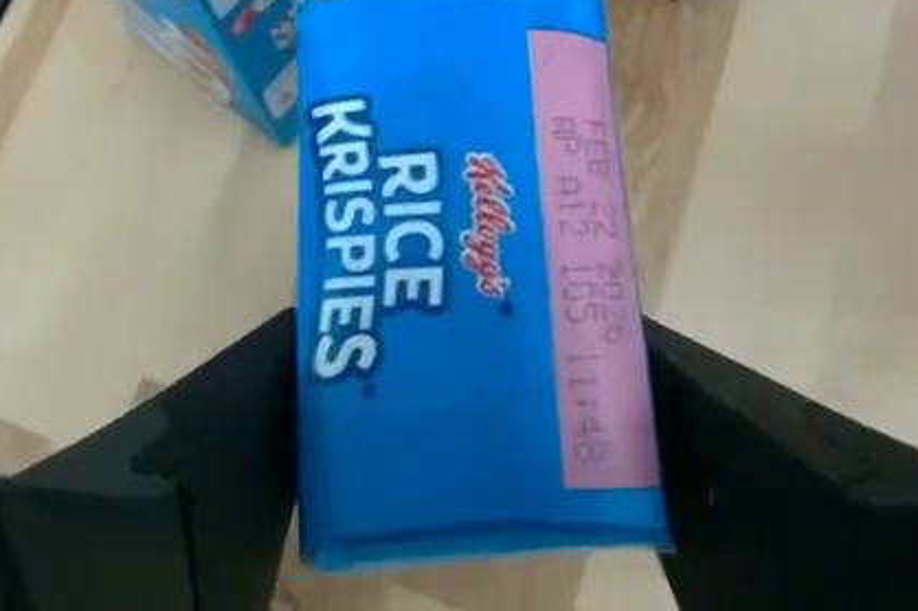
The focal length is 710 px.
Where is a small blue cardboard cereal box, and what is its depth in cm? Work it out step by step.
Position in the image: (479, 449)
Endpoints: (300, 286), (631, 262)
Size in pixels = √((631 - 300)² + (286 - 262)²) = 332 px
Physical size ≈ 3.8 cm
Depth = focal length · physical size / size in pixels = 710 · 3.8 / 332 = 8.1 cm
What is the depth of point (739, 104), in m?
0.21
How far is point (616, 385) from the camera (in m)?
0.08
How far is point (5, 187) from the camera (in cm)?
22.3
